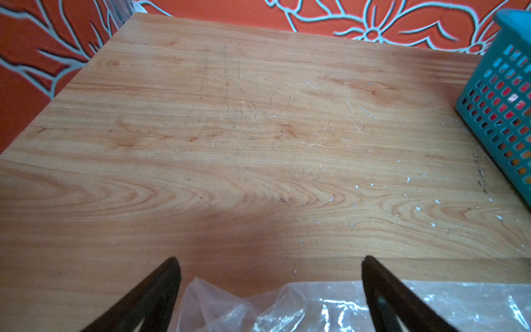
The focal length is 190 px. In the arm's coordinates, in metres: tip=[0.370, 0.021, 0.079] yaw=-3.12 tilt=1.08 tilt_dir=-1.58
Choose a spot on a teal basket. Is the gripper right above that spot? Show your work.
Teal basket: at (484, 101)
Spot straight below the gripper: (261, 279)
Offset right in the picture ~ 0.283 m
Offset up in the picture ~ 0.181 m
Picture right, in the arm's axes = (cos(yaw), sin(yaw)) = (cos(-3.12), sin(-3.12)) = (-1.000, -0.022)
Picture up, in the arm's axes = (-sin(yaw), cos(yaw)) = (0.022, -1.000)
Move = offset right * picture right + offset up * picture up = 0.283 * (-1.000, -0.022) + 0.181 * (0.022, -1.000) = (-0.279, -0.187) m
Target = tip + move = (0.370, 0.021) + (-0.279, -0.187) = (0.091, -0.166) m
Distance to move = sqrt((-0.279)**2 + (-0.187)**2) = 0.336 m
Lined up (within 0.02 m)? 0.336 >= 0.02, so no
